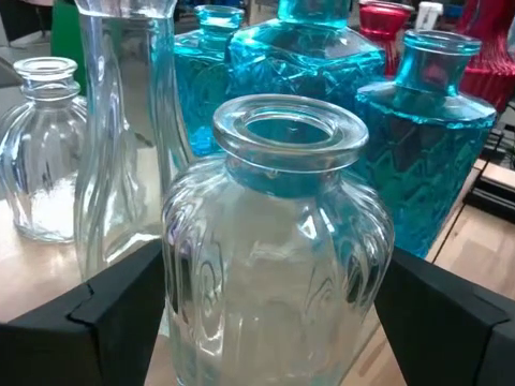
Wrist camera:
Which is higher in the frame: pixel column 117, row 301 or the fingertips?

the fingertips

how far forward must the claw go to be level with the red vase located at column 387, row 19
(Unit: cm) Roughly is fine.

16

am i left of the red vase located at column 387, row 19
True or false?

true

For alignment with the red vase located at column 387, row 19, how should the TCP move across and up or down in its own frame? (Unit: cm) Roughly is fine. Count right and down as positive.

[9, -9]

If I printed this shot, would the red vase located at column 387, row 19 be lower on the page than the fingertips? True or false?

false

